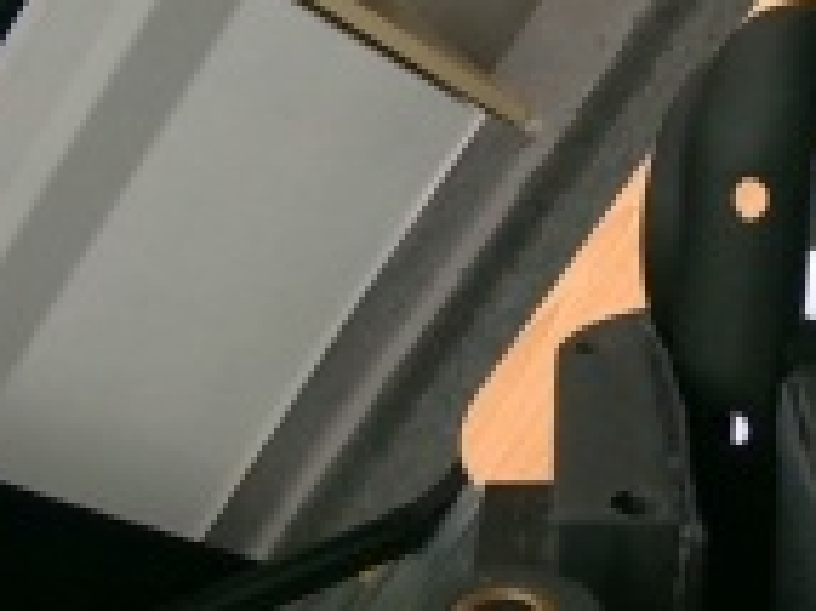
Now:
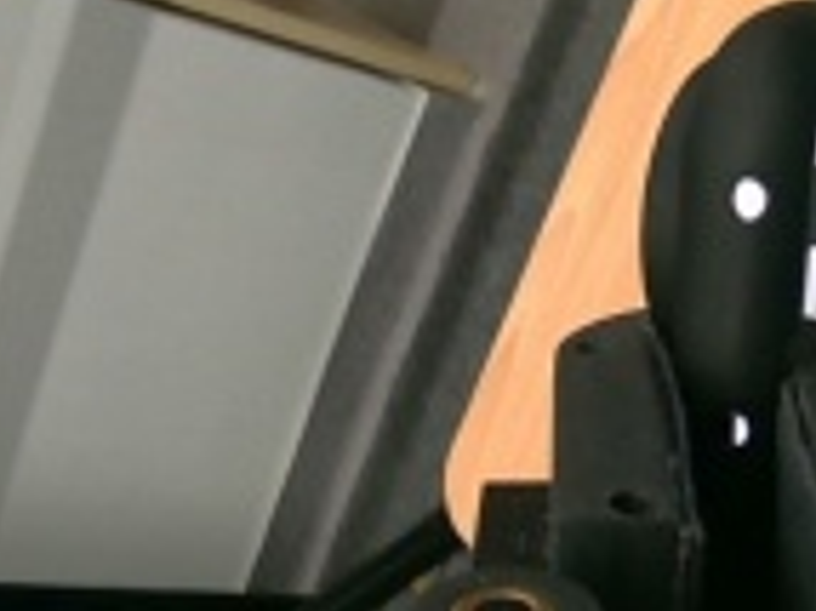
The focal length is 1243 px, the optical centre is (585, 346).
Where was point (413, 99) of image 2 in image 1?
[470, 118]
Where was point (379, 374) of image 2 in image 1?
[376, 369]
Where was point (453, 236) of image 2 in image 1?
[477, 255]
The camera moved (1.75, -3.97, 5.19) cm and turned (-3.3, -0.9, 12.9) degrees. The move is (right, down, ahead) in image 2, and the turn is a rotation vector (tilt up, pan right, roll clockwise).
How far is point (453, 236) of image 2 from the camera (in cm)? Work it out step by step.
Same point in image 1: (477, 255)
Lens distortion: small
With the camera's turn undone = (477, 255) rotated by (3.3, 0.9, -12.9) degrees = (470, 208)
Disparity in y = 208 - 236 = -28 px
Pixels from centre = 208 - 346 = -138 px
Depth = (focal length * move down - pixels from centre * move ahead) / disparity = (1243 * (-3.97) - (-138) * 5.19) / (-28) = (-4934.71 - (-716.22)) / (-28) = -4218.49 / (-28) = 150.7 cm
